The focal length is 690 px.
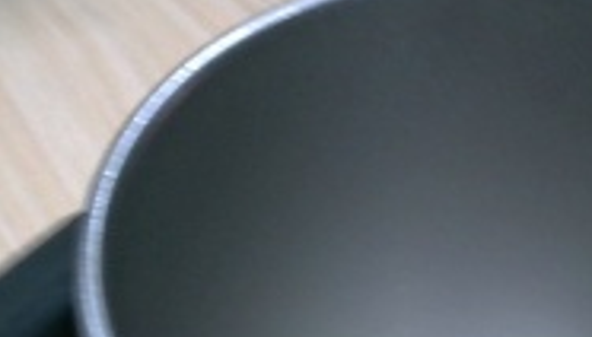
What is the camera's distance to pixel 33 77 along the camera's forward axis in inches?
12.03

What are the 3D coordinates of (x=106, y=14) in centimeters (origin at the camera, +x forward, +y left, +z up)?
(33.7, 8.5, 7.1)

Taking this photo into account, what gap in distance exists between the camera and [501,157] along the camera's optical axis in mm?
97

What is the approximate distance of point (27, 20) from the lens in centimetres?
34.2

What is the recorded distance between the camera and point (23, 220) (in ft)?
0.796

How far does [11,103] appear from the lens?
0.963ft

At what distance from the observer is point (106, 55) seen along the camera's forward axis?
311 mm

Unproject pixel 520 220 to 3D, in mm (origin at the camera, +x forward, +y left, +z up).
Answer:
(102, -34, -8)

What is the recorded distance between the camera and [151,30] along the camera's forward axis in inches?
12.69

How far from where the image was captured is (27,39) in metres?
0.329

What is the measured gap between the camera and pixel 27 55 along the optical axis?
1.045 feet

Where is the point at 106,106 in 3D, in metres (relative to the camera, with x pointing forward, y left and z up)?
(0.283, 0.071, 0.024)
